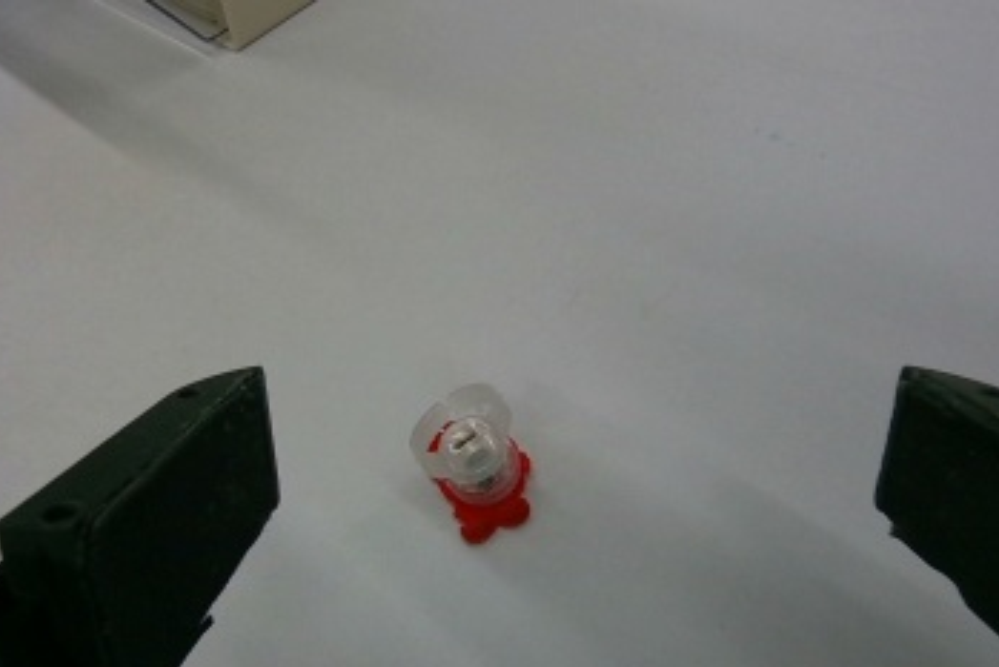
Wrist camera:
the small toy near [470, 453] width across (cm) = 1.8
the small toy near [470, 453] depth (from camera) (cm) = 12.6
